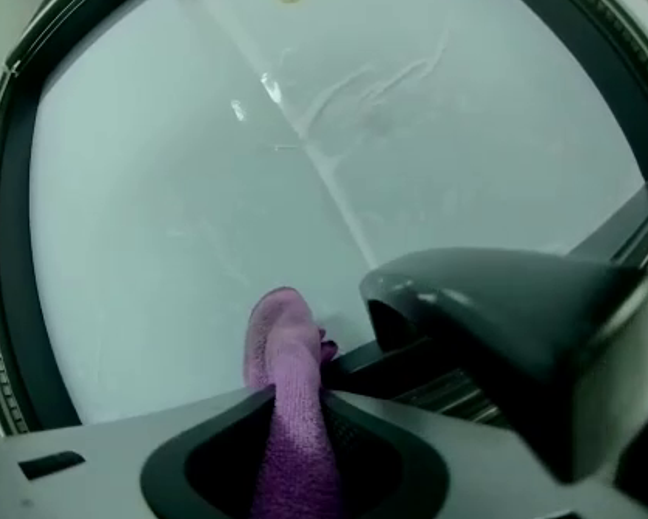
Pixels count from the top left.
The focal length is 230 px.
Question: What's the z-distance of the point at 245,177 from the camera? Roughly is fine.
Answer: Estimated at 17 cm.

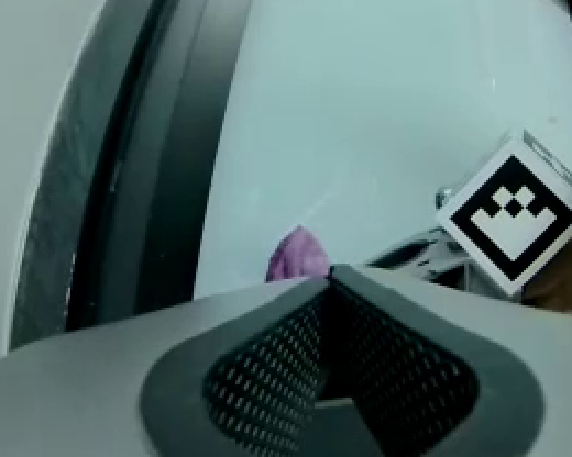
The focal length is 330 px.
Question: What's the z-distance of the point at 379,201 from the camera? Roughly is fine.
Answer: Estimated at 35 cm.

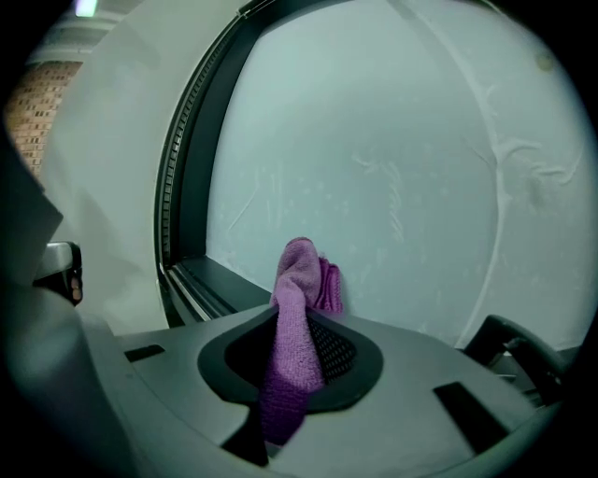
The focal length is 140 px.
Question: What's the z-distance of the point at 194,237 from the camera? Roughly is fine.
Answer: Estimated at 24 cm.

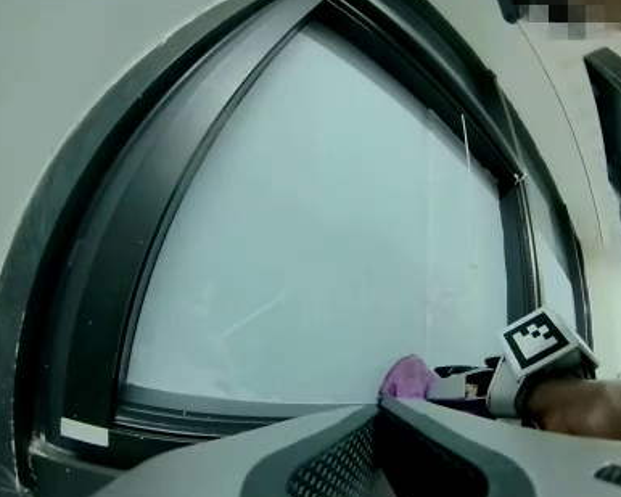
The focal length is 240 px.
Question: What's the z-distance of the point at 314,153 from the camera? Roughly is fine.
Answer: Estimated at 36 cm.

